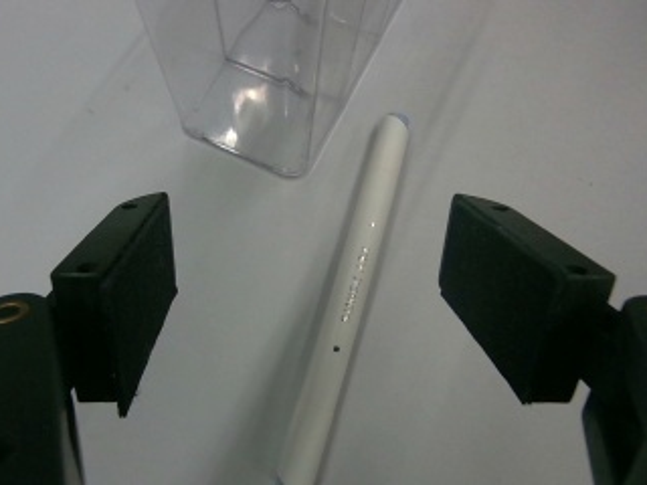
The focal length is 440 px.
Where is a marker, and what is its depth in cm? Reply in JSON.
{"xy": [314, 415], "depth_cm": 14.2}
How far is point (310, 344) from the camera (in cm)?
16.1
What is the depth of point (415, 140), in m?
0.188
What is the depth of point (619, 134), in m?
0.187
